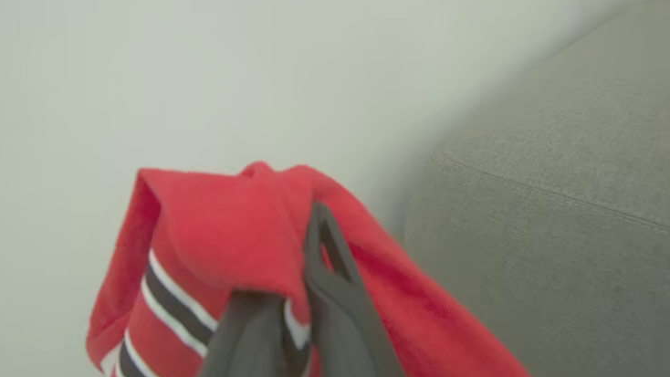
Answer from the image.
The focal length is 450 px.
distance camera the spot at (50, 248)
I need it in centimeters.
33.6 cm
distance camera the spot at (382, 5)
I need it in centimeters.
49.6 cm
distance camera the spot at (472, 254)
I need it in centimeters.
46.6 cm
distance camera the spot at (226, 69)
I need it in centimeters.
38.9 cm
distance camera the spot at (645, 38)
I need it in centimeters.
60.9 cm
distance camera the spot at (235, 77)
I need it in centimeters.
39.9 cm
